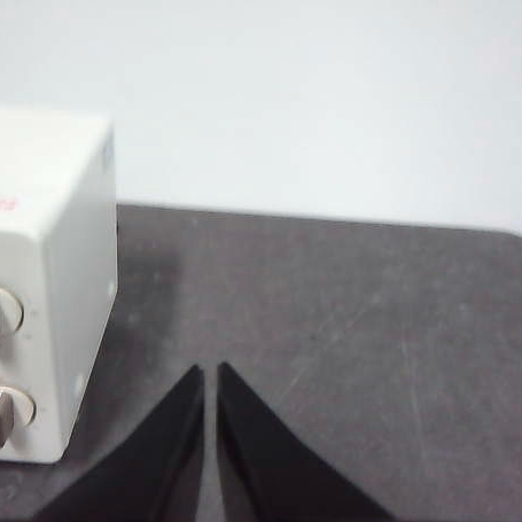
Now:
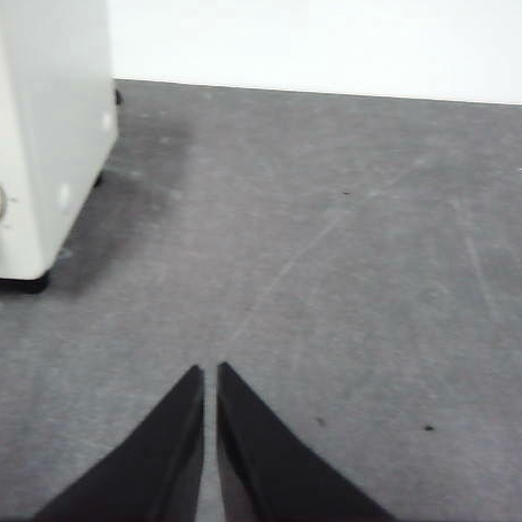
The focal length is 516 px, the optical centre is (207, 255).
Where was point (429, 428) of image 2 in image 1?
out of view
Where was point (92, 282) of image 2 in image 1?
[99, 448]
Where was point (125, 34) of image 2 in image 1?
[120, 166]
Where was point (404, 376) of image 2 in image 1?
out of view
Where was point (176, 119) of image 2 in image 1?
[165, 252]
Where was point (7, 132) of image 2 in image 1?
[44, 367]
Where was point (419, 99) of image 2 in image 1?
[378, 221]
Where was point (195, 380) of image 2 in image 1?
on the gripper
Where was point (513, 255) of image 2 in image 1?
[449, 407]
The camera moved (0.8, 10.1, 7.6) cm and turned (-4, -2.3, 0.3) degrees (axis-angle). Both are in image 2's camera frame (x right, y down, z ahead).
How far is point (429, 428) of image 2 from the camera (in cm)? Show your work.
In image 1: out of view, so can't triangulate
Estimated depth ≈ 25.3 cm
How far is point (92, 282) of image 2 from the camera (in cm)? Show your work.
In image 1: (99, 448)
Lens distortion: small
Corrected for the turn = (99, 448) rotated by (4, 2.3, -0.3) degrees = (124, 407)
Shift in y = 407 − 282 = 125 px
Pixels from centre = 407 − 255 = 152 px
Depth = (focal length × move down − pixels from centre × move ahead) ÷ shift = (516 × 10.1 − 152 × 7.6) ÷ 125 = (5211.6 − 1155.2) ÷ 125 = 4056.4 ÷ 125 = 32.5 cm
